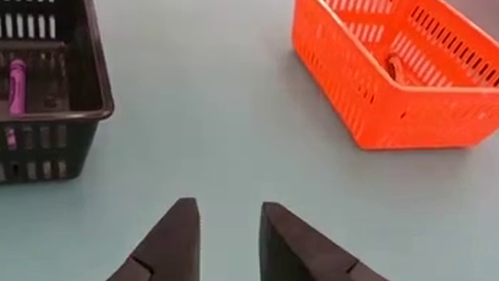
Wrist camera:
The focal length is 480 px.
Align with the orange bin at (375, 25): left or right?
right
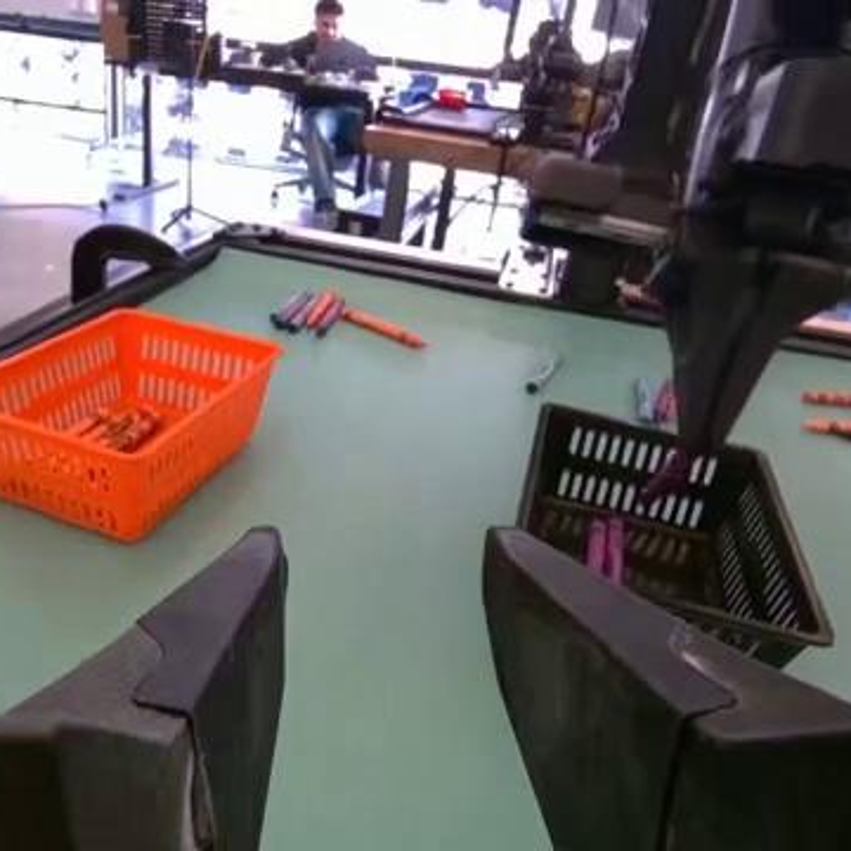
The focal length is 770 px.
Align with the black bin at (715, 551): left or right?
right
